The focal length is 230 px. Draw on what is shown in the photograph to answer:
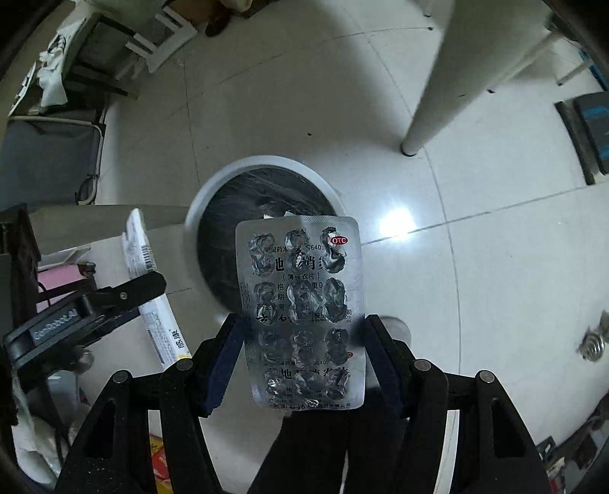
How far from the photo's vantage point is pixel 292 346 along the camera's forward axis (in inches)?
4.17

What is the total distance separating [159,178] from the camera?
631 millimetres

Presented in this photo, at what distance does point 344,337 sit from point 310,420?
41.2 centimetres

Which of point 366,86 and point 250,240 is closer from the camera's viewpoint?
point 250,240

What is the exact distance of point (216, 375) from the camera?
0.229ft

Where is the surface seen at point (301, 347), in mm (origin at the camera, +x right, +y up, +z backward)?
(0, -42, -106)

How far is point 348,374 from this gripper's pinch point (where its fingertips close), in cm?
3.9

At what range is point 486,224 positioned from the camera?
17.19 inches

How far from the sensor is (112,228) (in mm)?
320

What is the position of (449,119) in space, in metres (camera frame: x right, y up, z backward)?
(0.198, 0.187, -0.228)

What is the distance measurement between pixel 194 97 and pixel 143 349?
3.203ft

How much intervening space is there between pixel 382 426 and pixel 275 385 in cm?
35.3

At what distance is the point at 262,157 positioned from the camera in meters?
0.271

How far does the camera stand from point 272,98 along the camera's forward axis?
0.512 metres

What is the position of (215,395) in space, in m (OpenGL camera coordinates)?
(-0.029, -0.046, -0.065)

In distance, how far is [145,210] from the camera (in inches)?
15.64

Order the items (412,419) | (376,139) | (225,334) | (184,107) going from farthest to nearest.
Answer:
(184,107) > (376,139) > (225,334) > (412,419)

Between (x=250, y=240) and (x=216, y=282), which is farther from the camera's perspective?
(x=216, y=282)

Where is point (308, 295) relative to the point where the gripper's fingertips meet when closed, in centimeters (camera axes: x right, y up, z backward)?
(0.2, 1.9, 2.2)

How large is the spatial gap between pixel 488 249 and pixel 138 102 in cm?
130.9

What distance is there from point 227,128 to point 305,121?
8.77 inches

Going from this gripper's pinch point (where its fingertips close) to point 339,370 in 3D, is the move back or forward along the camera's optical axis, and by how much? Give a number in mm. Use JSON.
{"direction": "back", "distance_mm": 24}

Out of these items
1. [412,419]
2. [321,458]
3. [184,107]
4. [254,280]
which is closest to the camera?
[412,419]

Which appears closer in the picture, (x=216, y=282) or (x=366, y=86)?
(x=216, y=282)

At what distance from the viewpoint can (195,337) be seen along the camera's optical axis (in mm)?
673

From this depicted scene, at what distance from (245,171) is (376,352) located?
0.282 m

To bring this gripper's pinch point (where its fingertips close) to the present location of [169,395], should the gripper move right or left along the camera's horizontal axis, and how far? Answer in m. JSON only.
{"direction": "left", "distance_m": 0.042}
